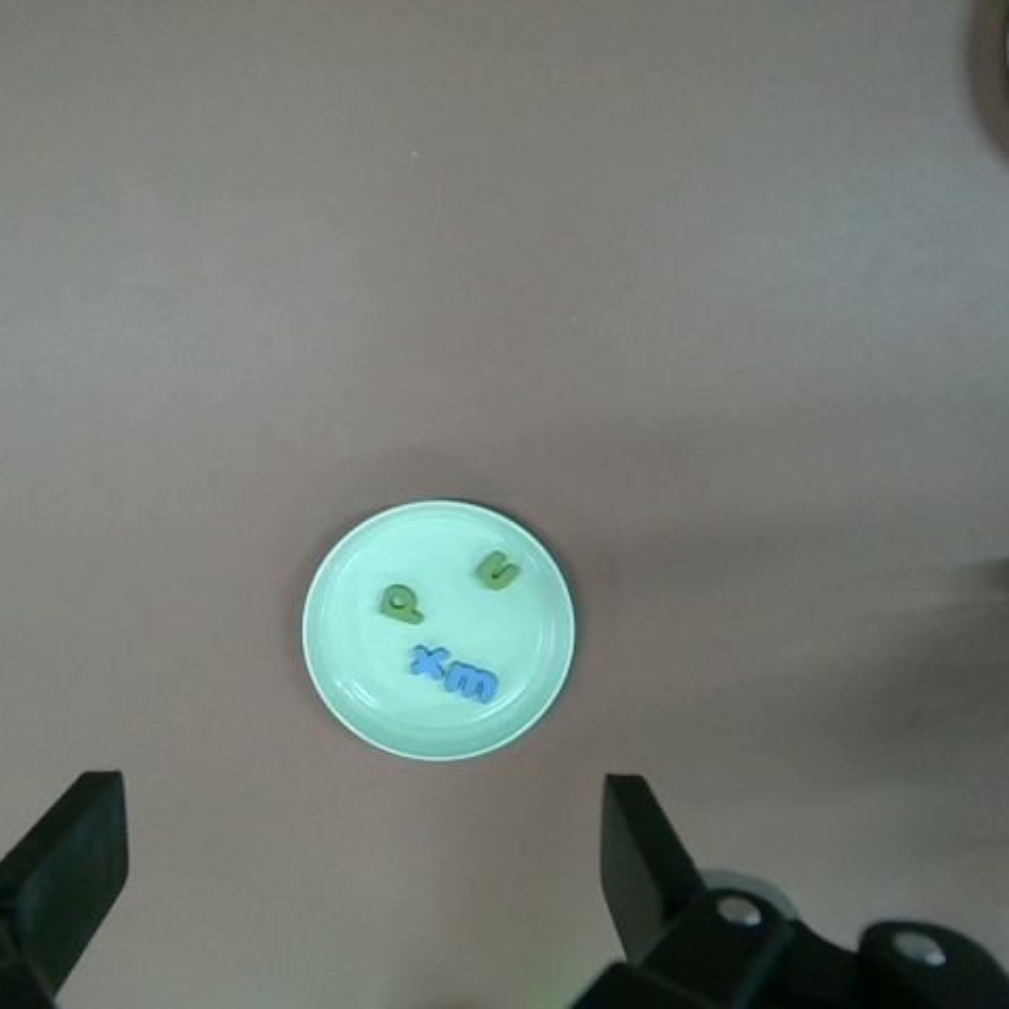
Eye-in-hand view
How wide should I open the fingers to get around the green plate at x=366, y=684 in centimeters? Roughly is fine. Don't use digits.
Twenty centimetres.
